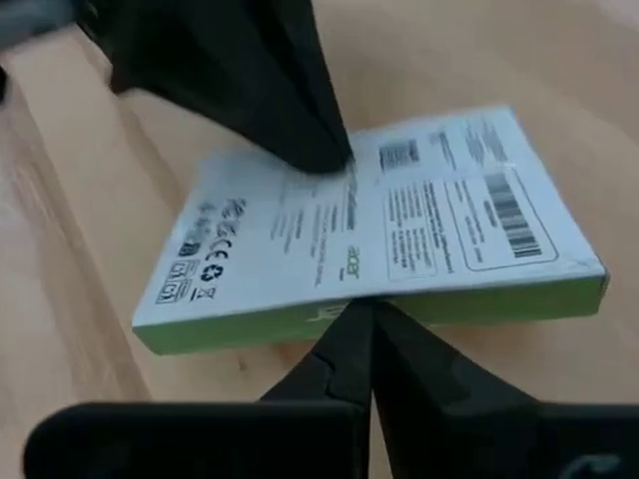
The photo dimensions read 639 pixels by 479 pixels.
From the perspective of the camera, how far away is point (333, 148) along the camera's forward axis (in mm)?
137

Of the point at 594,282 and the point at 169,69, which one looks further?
the point at 169,69

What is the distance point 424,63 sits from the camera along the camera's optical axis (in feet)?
0.693

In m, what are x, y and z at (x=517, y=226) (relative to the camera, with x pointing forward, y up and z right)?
(0.106, 0.003, 0.049)

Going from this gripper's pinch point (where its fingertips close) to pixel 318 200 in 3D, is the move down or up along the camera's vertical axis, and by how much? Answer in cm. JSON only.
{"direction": "up", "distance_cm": 3.1}

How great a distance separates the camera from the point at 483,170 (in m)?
0.124

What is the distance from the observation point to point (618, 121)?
0.171 meters

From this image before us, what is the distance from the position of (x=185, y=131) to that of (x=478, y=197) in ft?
0.524

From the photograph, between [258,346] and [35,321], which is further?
[35,321]

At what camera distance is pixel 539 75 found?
7.57 inches

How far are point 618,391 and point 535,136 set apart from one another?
0.102m

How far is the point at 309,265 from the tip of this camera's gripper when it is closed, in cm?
2.0

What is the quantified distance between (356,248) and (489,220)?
0.115ft

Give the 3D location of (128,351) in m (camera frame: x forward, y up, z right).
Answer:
(0.163, -0.043, -0.073)

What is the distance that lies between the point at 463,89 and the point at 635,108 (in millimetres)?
69

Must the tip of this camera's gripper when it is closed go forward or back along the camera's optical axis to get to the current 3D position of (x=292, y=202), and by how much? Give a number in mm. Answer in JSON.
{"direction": "forward", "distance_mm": 28}

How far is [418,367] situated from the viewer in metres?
0.067

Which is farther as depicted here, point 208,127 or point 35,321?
point 208,127

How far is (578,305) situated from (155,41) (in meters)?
0.137

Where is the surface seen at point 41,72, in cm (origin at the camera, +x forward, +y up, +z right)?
(28.2, 10.9, -18.1)

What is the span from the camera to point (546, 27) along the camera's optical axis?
8.16 inches

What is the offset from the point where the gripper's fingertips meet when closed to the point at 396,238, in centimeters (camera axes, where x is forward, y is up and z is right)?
(0.4, 1.9, 0.8)

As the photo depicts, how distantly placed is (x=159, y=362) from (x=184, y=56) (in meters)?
0.107

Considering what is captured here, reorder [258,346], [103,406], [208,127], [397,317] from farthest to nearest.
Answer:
[208,127] > [258,346] > [397,317] > [103,406]

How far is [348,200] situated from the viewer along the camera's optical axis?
130 millimetres

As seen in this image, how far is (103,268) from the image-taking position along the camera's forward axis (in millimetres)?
187

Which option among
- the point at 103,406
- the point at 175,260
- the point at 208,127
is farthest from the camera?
the point at 208,127
